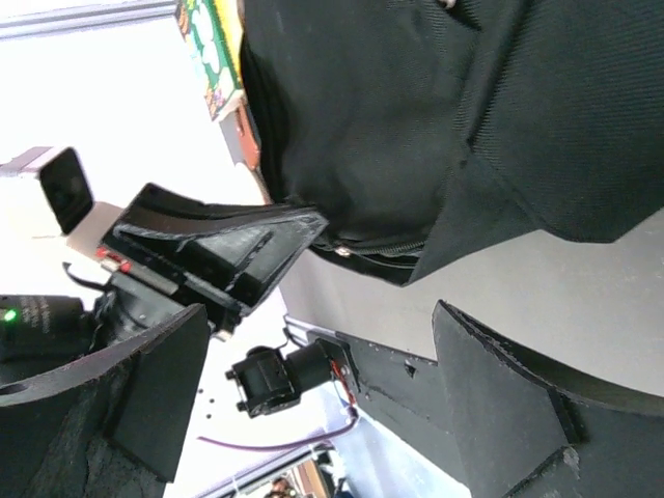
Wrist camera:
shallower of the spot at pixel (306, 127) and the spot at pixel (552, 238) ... The spot at pixel (552, 238).
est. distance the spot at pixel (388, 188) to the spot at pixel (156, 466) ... 19.0 centimetres.
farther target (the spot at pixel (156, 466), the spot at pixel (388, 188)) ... The spot at pixel (388, 188).
